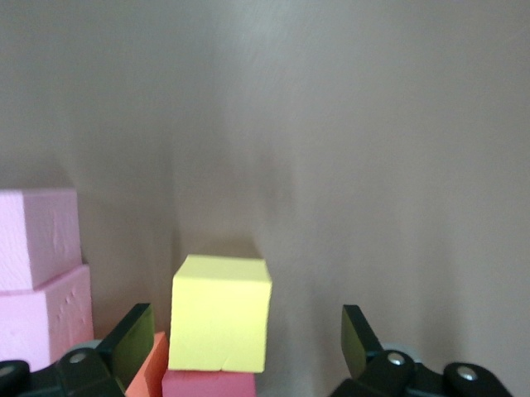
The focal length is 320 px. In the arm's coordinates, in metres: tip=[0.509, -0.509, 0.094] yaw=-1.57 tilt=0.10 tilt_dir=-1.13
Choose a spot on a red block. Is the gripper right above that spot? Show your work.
Red block: pixel (179, 384)
Where the gripper would land: (246, 305)
Gap right in the image ≈ -0.041 m
Gap up in the image ≈ -0.048 m
Image right, in the arm's axes = (cos(yaw), sin(yaw)) = (cos(-1.57), sin(-1.57)) = (0.001, -1.000)
Image up, in the arm's axes = (-sin(yaw), cos(yaw)) = (1.000, 0.001)
Move = gap right · image right + gap up · image up = -0.041 · (0.001, -1.000) + (-0.048) · (1.000, 0.001) = (-0.048, 0.041) m
Target = tip + move = (0.509, -0.509) + (-0.048, 0.041) = (0.461, -0.468) m
Distance to move = √((-0.048)² + 0.041²) = 0.063 m
Lined up (within 0.02 m)? 0.063 ≥ 0.02, so no
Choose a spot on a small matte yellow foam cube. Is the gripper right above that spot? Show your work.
Small matte yellow foam cube: pixel (221, 294)
Where the gripper would land: (246, 305)
Gap right in the image ≈ -0.015 m
Gap up in the image ≈ 0.007 m
Image right, in the arm's axes = (cos(yaw), sin(yaw)) = (cos(-1.57), sin(-1.57)) = (0.001, -1.000)
Image up, in the arm's axes = (-sin(yaw), cos(yaw)) = (1.000, 0.001)
Move = gap right · image right + gap up · image up = -0.015 · (0.001, -1.000) + 0.007 · (1.000, 0.001) = (0.007, 0.015) m
Target = tip + move = (0.509, -0.509) + (0.007, 0.015) = (0.516, -0.494) m
Distance to move = √(0.007² + 0.015²) = 0.017 m
Lined up (within 0.02 m)? 0.017 < 0.02, so yes
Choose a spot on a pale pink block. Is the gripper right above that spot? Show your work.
Pale pink block: pixel (39, 222)
Where the gripper would land: (246, 305)
Gap right in the image ≈ -0.129 m
Gap up in the image ≈ 0.049 m
Image right, in the arm's axes = (cos(yaw), sin(yaw)) = (cos(-1.57), sin(-1.57)) = (0.001, -1.000)
Image up, in the arm's axes = (-sin(yaw), cos(yaw)) = (1.000, 0.001)
Move = gap right · image right + gap up · image up = -0.129 · (0.001, -1.000) + 0.049 · (1.000, 0.001) = (0.049, 0.129) m
Target = tip + move = (0.509, -0.509) + (0.049, 0.129) = (0.558, -0.380) m
Distance to move = √(0.049² + 0.129²) = 0.138 m
Lined up (within 0.02 m)? 0.138 ≥ 0.02, so no
